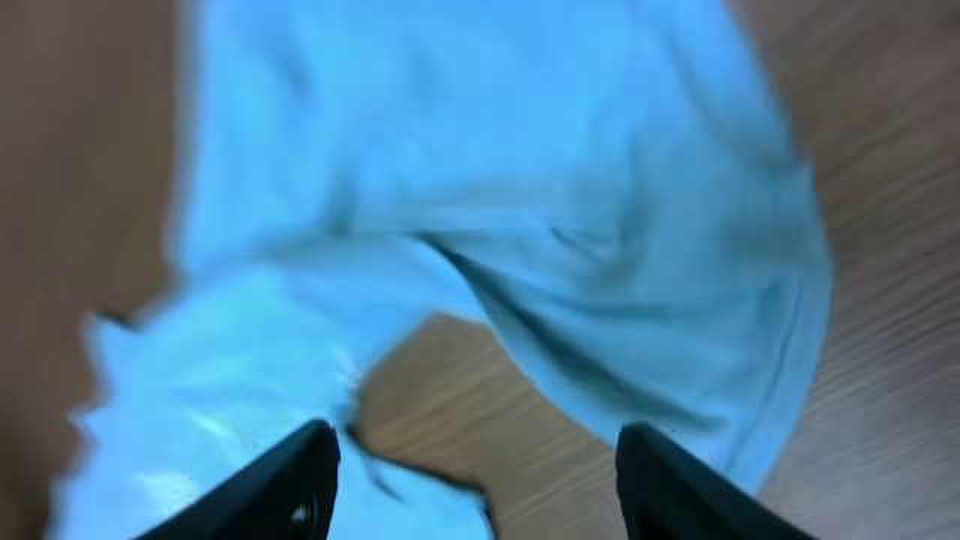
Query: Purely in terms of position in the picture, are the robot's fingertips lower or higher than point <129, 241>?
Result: lower
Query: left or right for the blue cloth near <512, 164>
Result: right
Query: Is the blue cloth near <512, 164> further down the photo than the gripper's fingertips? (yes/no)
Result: no
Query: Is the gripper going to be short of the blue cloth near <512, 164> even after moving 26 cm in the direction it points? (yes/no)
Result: no
